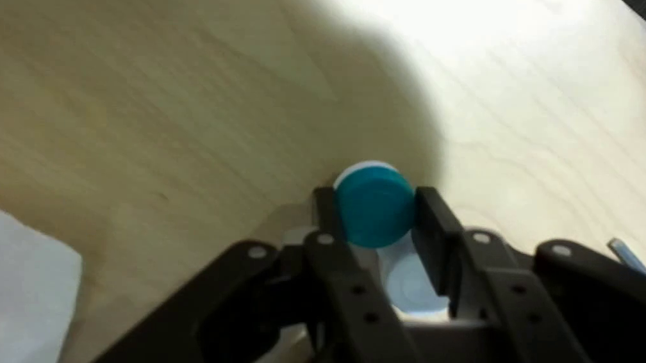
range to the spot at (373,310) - 9.3 centimetres.
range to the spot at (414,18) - 16.7 centimetres.
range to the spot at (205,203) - 18.0 centimetres.
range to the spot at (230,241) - 18.6 centimetres.
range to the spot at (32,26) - 15.4 centimetres.
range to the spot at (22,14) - 15.3 centimetres.
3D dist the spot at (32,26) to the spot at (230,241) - 10.4 centimetres.
